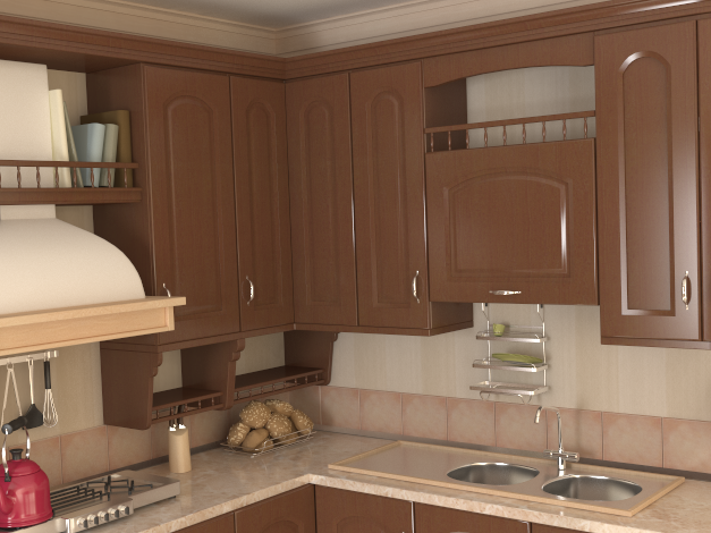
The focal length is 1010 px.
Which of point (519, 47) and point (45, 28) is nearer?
point (45, 28)

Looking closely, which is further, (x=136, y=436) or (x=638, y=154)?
(x=136, y=436)

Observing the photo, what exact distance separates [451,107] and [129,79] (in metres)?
1.13

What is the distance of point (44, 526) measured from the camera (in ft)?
9.06

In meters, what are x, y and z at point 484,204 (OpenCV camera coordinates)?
(0.42, -0.20, 3.34)

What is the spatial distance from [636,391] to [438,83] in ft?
4.00

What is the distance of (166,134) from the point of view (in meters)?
3.31

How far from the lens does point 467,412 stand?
3.76m

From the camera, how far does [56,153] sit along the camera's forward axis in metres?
3.09

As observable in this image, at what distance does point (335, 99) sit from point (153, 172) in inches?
30.4

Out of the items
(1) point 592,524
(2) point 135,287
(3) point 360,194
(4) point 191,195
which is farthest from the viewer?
(3) point 360,194

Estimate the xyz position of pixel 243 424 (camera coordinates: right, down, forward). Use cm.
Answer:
(-43, 60, 378)

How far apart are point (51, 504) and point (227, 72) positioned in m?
1.59

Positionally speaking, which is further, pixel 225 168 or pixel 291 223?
pixel 291 223

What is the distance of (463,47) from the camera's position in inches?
131

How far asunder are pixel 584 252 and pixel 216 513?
4.56ft

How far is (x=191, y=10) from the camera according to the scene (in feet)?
12.2

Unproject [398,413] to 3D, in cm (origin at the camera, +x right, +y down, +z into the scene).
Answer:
(17, 57, 394)

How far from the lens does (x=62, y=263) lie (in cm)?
292

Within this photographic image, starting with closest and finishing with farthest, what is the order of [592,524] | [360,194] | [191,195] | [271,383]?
[592,524]
[191,195]
[360,194]
[271,383]

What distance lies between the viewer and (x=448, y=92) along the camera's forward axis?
359cm

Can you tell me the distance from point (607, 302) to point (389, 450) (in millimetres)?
1068

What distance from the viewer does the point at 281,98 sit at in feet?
12.4
